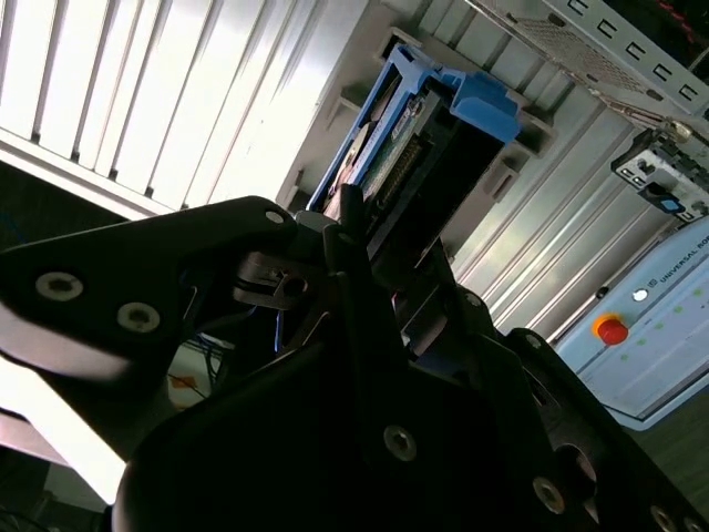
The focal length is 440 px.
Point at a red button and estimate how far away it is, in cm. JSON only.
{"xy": [612, 331], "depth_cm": 48.8}
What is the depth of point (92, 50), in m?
0.400
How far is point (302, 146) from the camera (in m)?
0.438
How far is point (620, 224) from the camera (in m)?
0.485
